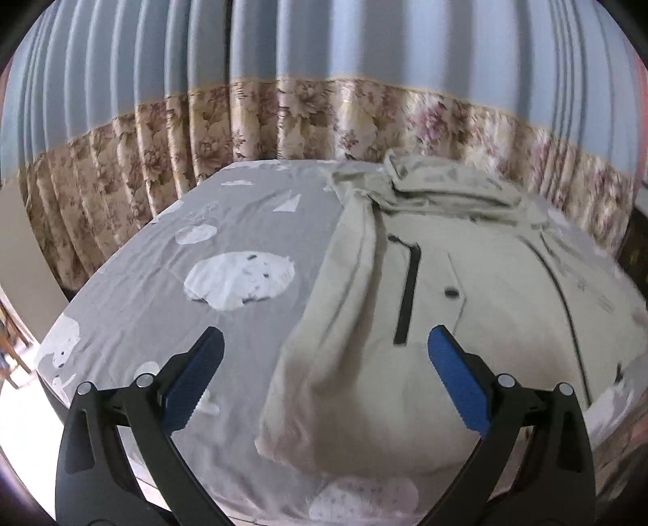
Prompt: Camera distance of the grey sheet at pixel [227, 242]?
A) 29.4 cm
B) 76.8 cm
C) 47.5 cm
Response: A

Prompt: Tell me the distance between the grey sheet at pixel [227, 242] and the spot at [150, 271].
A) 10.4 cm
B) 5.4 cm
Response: A

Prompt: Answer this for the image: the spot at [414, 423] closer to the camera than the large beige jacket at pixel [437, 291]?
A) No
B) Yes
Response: B

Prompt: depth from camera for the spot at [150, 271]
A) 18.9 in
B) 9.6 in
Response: B

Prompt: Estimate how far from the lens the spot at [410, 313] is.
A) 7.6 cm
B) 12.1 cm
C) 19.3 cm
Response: C

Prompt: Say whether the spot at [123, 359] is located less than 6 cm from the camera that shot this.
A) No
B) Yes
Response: A

